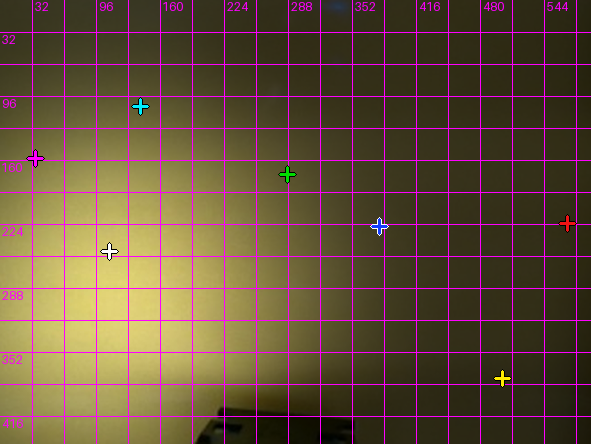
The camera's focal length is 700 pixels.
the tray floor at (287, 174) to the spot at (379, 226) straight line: 0.023 m
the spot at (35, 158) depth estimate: 0.155 m
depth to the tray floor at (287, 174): 0.151 m
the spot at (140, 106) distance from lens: 0.149 m
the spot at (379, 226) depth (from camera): 0.153 m
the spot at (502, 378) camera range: 0.164 m
